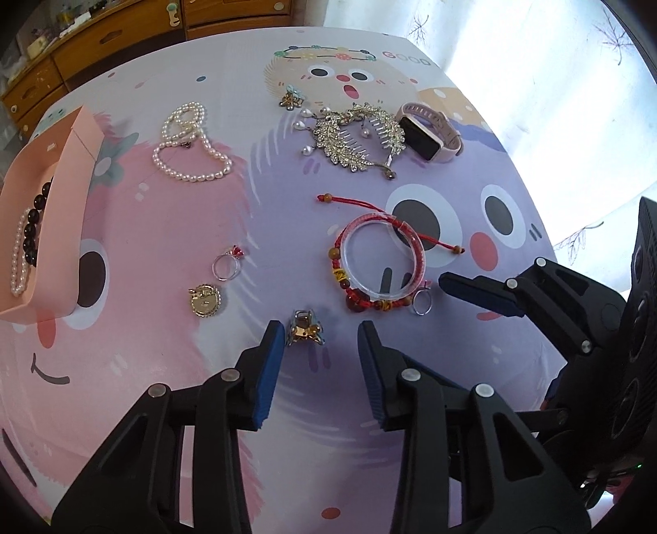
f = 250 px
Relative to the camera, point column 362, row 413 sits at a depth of 0.13 m.
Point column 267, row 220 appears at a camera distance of 0.16 m.
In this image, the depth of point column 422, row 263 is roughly 0.16 m.
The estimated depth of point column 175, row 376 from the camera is 0.12 m.
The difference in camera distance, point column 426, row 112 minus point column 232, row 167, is 0.04 m.
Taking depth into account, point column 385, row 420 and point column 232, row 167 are 0.18 m apart.
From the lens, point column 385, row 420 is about 0.06 m away.
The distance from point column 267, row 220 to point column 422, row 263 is 0.11 m.
